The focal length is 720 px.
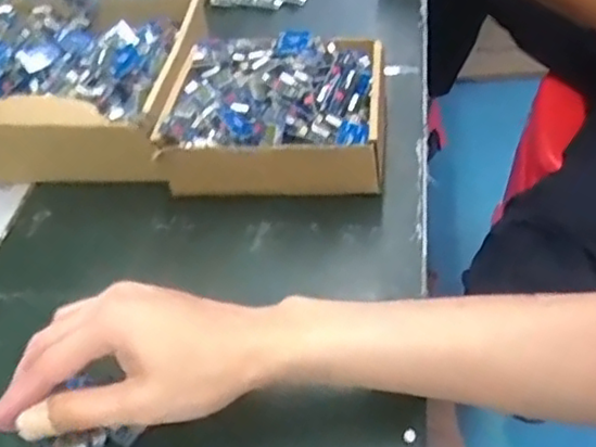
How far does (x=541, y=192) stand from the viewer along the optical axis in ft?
2.42

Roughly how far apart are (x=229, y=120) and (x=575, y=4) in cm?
39.3

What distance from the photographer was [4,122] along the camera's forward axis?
1.765 ft

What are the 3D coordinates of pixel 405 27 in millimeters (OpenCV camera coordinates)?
(113, -208, 740)

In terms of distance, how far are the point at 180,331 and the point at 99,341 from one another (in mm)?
38

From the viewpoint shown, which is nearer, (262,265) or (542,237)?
(262,265)

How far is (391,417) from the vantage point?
422 mm

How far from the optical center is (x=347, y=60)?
56.8cm

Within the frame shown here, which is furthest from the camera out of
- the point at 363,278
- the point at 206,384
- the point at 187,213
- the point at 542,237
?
the point at 542,237

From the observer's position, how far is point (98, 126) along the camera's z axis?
20.73 inches

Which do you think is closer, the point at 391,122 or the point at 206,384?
the point at 206,384

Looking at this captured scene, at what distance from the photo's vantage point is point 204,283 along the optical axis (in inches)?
20.55

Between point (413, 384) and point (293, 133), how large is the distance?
21.1 centimetres

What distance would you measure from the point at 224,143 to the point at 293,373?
0.20 m

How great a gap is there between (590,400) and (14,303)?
369 millimetres

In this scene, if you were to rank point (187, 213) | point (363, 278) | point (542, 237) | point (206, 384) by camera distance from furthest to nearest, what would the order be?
point (542, 237), point (187, 213), point (363, 278), point (206, 384)

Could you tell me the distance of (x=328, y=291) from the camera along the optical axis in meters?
0.50

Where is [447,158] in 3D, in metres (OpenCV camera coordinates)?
(0.335, -0.144, 1.577)

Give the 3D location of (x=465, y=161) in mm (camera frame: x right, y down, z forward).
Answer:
(379, -141, 1594)

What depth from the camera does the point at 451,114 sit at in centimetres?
168.4

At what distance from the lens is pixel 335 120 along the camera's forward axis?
54.1 cm

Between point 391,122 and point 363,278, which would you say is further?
point 391,122

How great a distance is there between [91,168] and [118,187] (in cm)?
2.4
